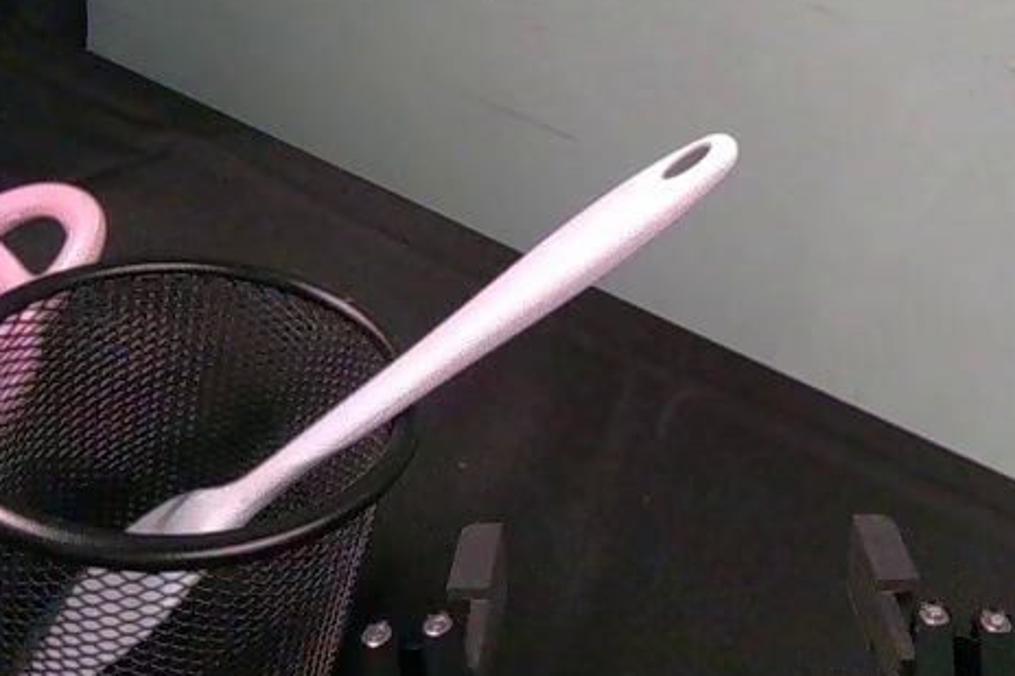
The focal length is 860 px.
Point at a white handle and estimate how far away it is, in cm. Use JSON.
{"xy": [655, 197], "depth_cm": 17.1}
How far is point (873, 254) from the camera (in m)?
0.72
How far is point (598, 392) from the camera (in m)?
0.38
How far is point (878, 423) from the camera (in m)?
0.41
